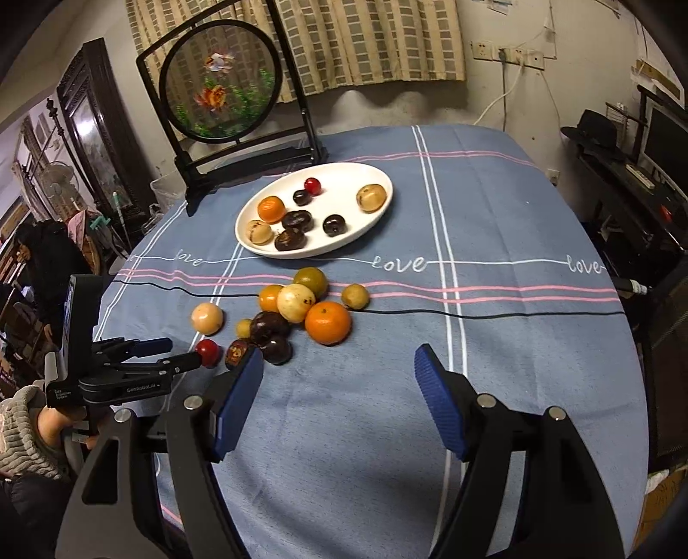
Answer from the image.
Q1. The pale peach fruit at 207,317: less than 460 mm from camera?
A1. Yes.

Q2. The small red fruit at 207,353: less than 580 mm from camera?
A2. Yes.

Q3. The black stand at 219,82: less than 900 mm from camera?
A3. Yes.

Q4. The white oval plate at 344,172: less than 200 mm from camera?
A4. No.

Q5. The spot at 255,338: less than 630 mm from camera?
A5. Yes.

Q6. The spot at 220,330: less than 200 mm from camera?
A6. No.

